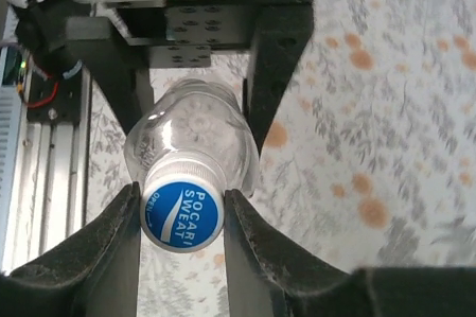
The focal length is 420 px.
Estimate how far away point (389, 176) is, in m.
0.590
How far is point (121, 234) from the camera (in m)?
0.104
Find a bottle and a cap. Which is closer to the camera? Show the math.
Bottle: at (191, 152), depth ≈ 15.9 cm
Cap: at (181, 203), depth ≈ 12.4 cm
Comparison: 12.4 < 15.9
Closer: cap
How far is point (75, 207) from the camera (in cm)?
52.2
